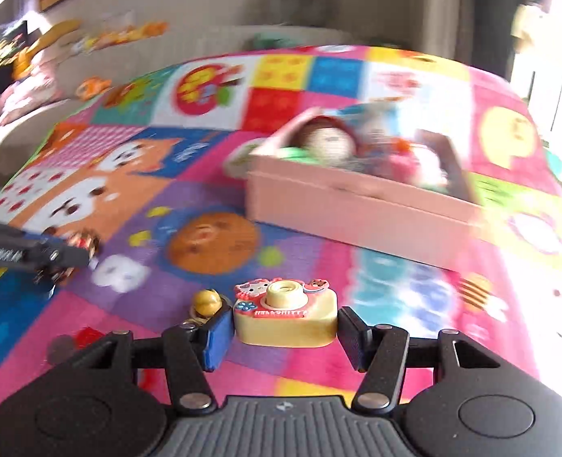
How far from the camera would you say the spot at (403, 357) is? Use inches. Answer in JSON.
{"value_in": 2.8}

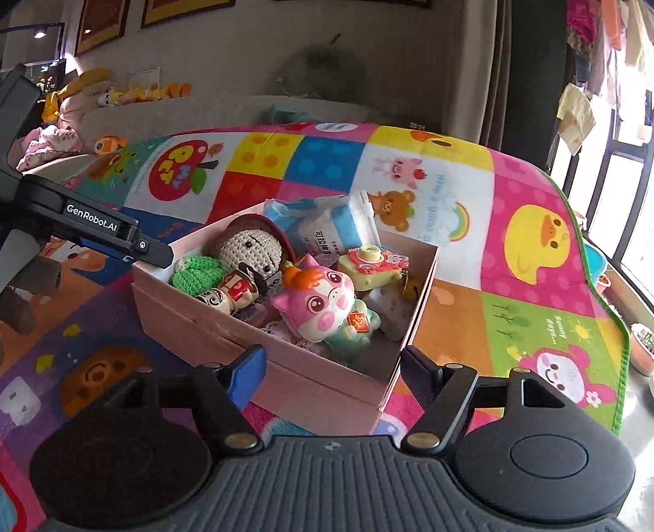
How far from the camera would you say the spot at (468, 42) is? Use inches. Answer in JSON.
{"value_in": 22.6}

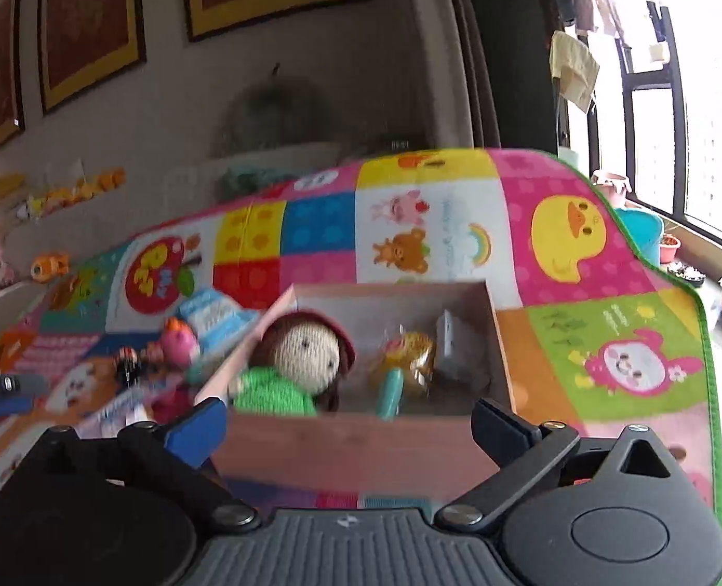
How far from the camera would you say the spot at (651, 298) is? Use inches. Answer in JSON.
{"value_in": 15.4}

